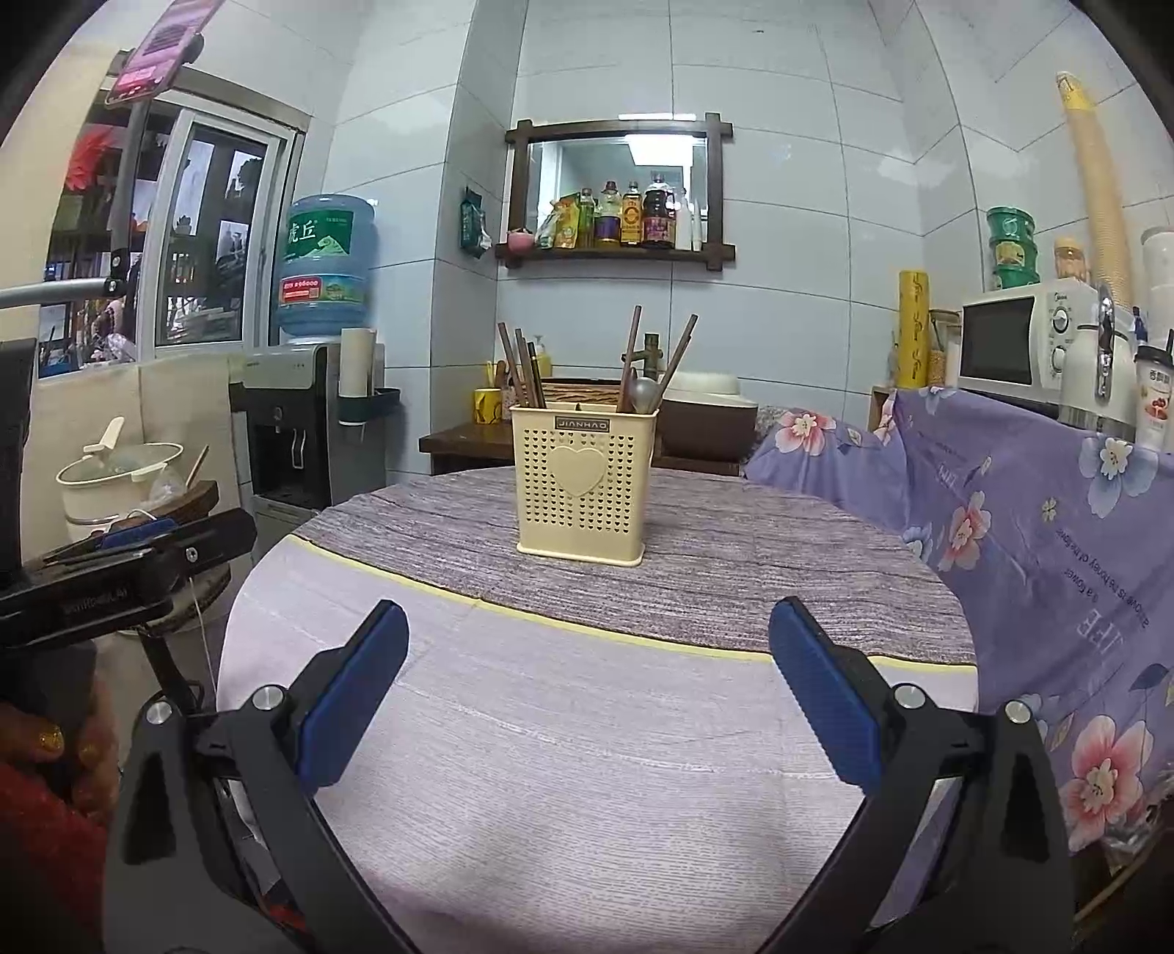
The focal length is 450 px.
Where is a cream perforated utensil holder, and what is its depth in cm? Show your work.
Position in the image: (585, 461)
Endpoints: (516, 475), (647, 488)
Size in pixels = sqrt((647 - 516)^2 + (488 - 475)^2) = 132 px
True size: about 13.1 cm
Distance from the camera = focal length * true size / size in pixels = 450 * 13.1 / 132 = 44.7 cm
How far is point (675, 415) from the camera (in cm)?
94.5
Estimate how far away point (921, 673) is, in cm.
24.7
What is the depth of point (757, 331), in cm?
129.1
